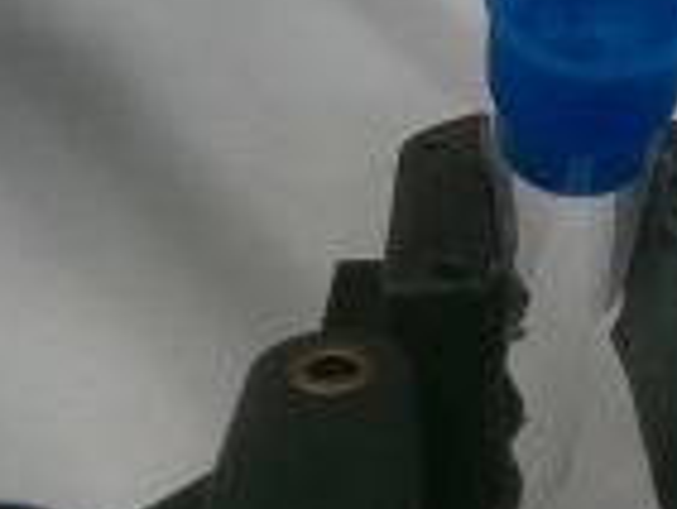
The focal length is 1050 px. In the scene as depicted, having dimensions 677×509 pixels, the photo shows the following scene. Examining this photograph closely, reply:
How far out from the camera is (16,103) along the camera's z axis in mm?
276

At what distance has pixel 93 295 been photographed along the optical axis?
0.240m

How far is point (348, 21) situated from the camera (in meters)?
0.284

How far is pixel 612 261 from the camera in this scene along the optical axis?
0.272 ft

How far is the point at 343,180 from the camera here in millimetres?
253

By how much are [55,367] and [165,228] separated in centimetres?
4.0

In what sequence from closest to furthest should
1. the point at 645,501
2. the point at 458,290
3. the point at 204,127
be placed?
the point at 458,290, the point at 645,501, the point at 204,127

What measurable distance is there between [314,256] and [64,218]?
0.060m

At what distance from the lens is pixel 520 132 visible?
2.79 inches

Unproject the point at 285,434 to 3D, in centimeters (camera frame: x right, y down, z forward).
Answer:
(-0.3, 1.0, 6.3)

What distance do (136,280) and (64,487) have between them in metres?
0.048

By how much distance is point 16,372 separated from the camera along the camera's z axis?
0.759 ft

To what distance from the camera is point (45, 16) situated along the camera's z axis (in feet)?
0.964

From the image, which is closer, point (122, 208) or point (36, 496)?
point (36, 496)

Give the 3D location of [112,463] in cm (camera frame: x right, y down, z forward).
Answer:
(-4.4, 4.1, 21.8)

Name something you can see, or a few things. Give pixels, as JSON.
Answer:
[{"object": "clear blue-capped tube", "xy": [588, 122]}]

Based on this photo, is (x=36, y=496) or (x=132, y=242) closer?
(x=36, y=496)

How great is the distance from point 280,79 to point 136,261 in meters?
0.063
